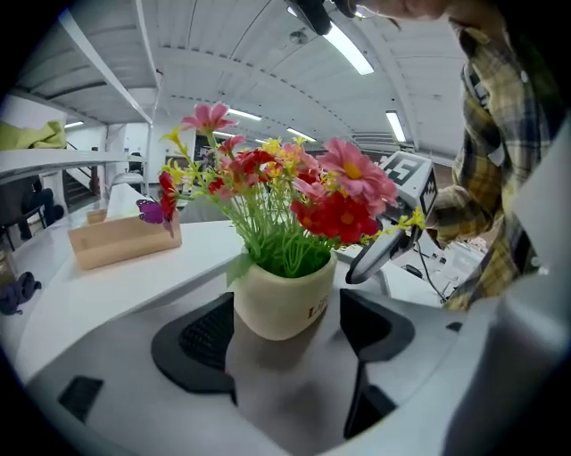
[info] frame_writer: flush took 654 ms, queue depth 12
<question>The surface at (x=299, y=253): less than 200 mm from camera?</question>
<answer>yep</answer>
<question>whats closer to the camera the surface at (x=335, y=296) or the surface at (x=308, y=256)</question>
<answer>The surface at (x=308, y=256), it seems.</answer>
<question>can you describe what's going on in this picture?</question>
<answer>a wide-angle camera looks past a gripper's two dark fingers at a potted bunch of red, pink and yellow flowers. someone in a plaid shirt stands on the right near a white and grey device, and there's a light wooden box on a white table to the left. the room behind is bright, with strip lights overhead.</answer>
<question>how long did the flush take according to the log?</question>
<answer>654 ms</answer>
<question>So how much further back is the surface at (x=348, y=135) than the surface at (x=341, y=123), then?</question>
<answer>Estimated 479 mm.</answer>
<question>What's the camera depth reading for the cream pot @ (x=281, y=304)?</question>
<answer>Roughly 104 mm from the viewpoint.</answer>
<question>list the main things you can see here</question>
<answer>flowers in a pot, gripper fingers, a wooden box, a white table, a person in plaid, ceiling lights</answer>
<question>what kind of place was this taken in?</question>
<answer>it looks like a big indoor workspace with a white ceiling and long strip lights.</answer>
